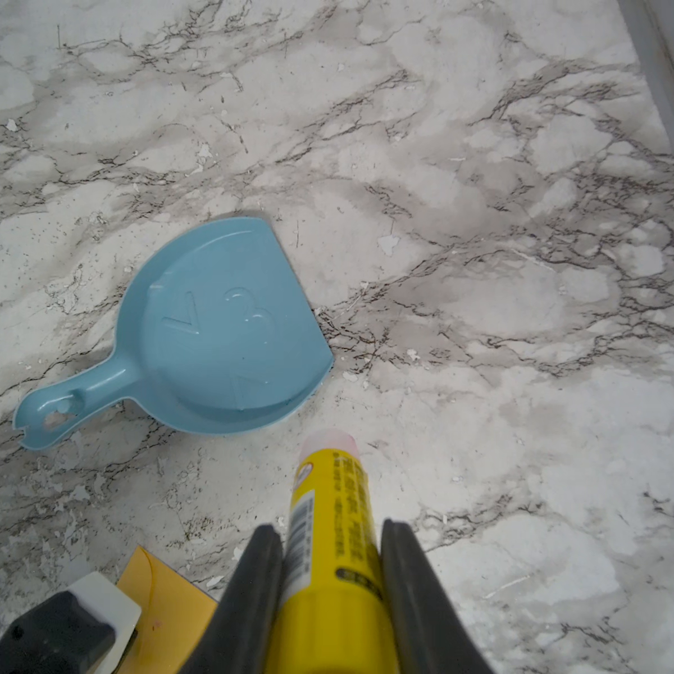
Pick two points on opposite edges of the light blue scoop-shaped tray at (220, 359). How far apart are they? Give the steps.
Physical size ≈ 20.6 cm
Edge pixels: (22, 429), (303, 291)
Size in pixels = √((303 - 22)² + (429 - 291)²) = 313 px
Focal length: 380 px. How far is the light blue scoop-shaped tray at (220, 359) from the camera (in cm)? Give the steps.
Depth = focal length · physical size / size in pixels = 380 · 20.6 / 313 = 25.0 cm
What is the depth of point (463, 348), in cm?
26.3
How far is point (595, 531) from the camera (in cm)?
23.6
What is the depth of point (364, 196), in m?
0.290
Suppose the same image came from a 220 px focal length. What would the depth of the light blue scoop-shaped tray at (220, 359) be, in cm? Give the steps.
Depth = focal length · physical size / size in pixels = 220 · 20.6 / 313 = 14.5 cm
